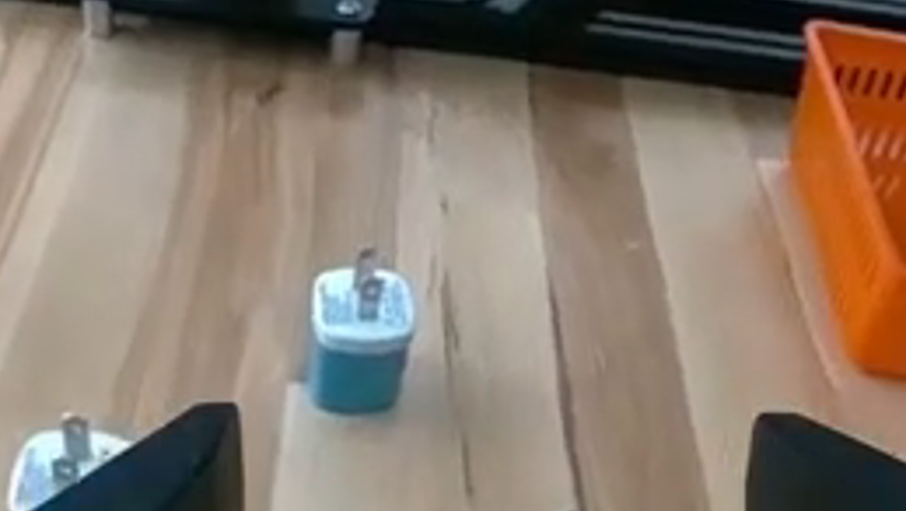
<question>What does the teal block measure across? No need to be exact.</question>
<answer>around 0.03 m</answer>
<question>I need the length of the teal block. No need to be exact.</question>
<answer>around 0.05 m</answer>
